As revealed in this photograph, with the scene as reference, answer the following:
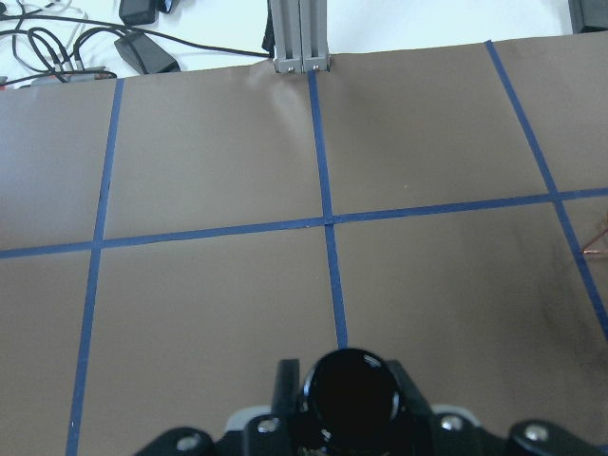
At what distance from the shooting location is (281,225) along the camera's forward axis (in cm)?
46.5

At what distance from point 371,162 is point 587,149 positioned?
0.243 meters

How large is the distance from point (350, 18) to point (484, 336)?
1.800 ft

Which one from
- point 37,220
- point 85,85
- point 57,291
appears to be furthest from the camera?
point 85,85

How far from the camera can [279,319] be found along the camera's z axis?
41.9 centimetres

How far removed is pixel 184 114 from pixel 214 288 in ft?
0.760

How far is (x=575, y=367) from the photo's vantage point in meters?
0.390

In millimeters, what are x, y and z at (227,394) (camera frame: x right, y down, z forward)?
(-70, 146, 391)

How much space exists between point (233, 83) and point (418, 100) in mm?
232

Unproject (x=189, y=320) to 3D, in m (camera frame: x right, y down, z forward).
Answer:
(-0.112, 0.087, 0.423)

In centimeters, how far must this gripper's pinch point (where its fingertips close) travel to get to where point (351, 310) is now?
26.4

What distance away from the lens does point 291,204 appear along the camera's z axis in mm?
476

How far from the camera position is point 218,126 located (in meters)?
0.528

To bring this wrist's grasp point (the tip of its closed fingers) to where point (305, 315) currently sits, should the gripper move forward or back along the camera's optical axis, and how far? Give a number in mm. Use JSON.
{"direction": "forward", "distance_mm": 260}

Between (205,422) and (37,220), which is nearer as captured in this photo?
(205,422)

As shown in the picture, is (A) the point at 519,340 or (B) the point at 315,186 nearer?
(A) the point at 519,340

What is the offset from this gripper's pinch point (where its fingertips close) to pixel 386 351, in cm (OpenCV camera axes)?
(6.0, 5.3, 24.3)

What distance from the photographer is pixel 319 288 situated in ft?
1.419

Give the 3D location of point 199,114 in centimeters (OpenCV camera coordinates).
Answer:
(-13.0, -14.1, 53.9)

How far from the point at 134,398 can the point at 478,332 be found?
317mm

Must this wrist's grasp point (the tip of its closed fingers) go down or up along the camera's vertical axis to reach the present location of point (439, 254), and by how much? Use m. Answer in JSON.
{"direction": "up", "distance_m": 0.033}

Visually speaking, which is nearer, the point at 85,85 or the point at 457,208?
the point at 457,208

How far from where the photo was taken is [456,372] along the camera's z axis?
39.2 cm

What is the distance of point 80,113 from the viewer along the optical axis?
54.7 centimetres

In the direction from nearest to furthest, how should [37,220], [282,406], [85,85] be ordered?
[282,406] < [37,220] < [85,85]

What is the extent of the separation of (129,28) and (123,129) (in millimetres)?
265

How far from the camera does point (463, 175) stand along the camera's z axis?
485 mm
